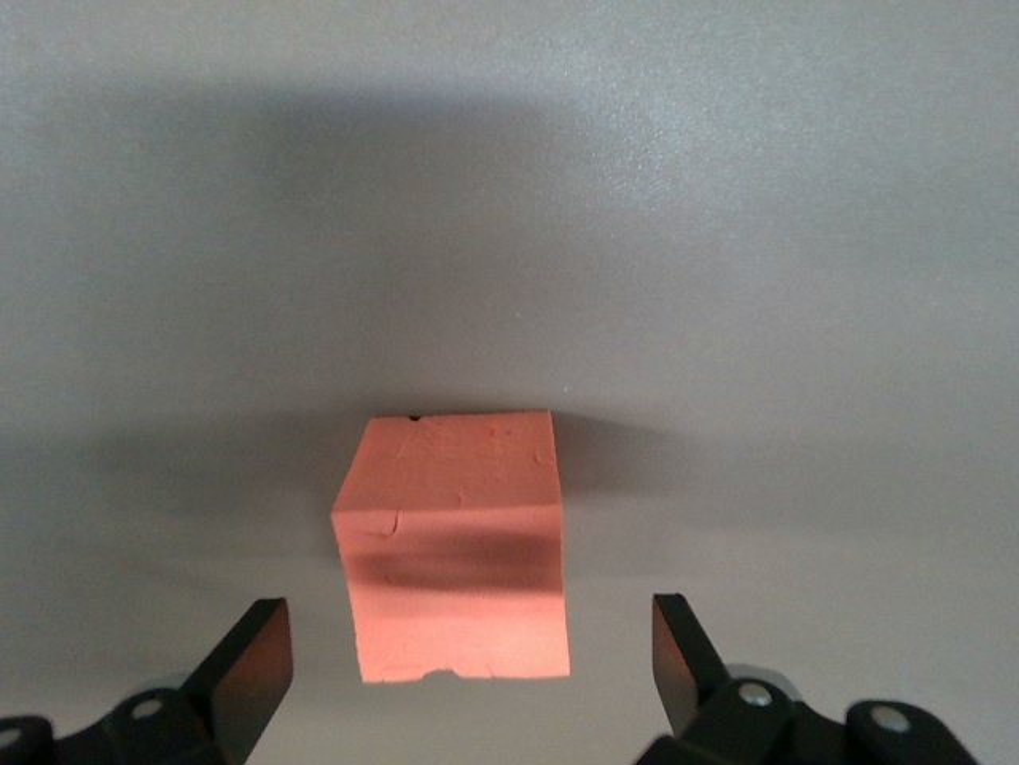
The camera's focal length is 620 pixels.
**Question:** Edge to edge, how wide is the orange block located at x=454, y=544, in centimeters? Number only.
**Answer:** 6.0

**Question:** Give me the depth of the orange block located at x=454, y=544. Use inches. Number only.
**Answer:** 6.5

